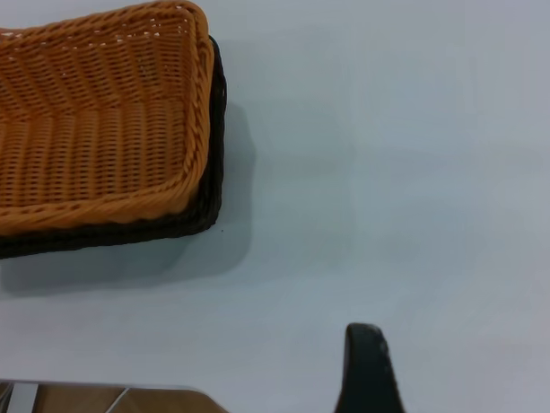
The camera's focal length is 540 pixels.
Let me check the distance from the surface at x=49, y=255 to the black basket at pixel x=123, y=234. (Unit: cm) roughly 12.6 centimetres
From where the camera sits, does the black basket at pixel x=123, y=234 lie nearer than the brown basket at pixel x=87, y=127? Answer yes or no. yes
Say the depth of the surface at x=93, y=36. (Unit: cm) roughly 50.1 centimetres
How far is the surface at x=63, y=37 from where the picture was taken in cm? roughly 50.0 centimetres
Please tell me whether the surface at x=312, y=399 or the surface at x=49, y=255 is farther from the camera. the surface at x=49, y=255
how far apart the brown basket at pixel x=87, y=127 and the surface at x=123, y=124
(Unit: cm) roughly 3.7 centimetres
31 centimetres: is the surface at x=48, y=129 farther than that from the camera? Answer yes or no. yes
